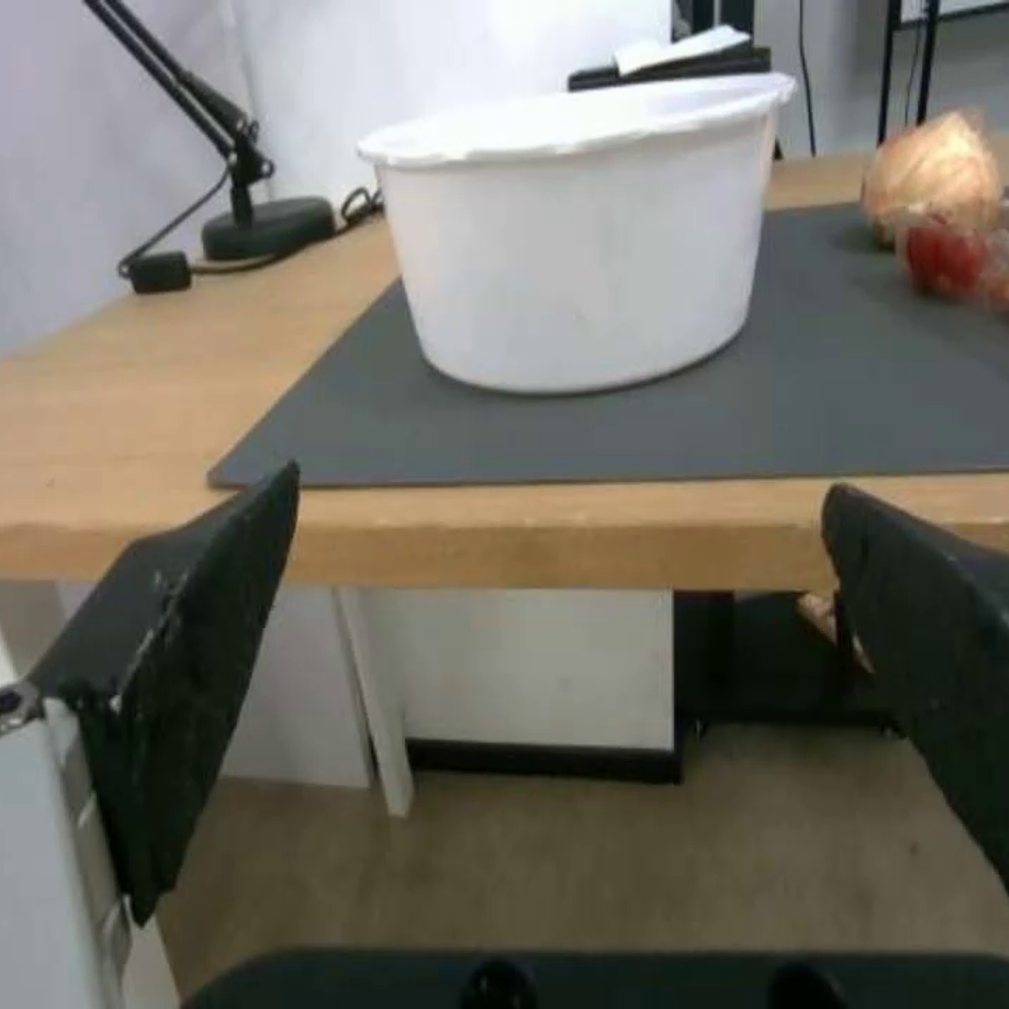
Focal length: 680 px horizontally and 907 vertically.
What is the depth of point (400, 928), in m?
1.040
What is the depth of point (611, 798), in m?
1.167
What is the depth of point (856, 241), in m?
0.473
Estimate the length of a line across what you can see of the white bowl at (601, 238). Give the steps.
Actual span ≈ 17.8 cm
Edge pixels: (400, 260), (761, 222)
Span in pixels = √((761 - 400)² + (260 - 222)²) = 363 px
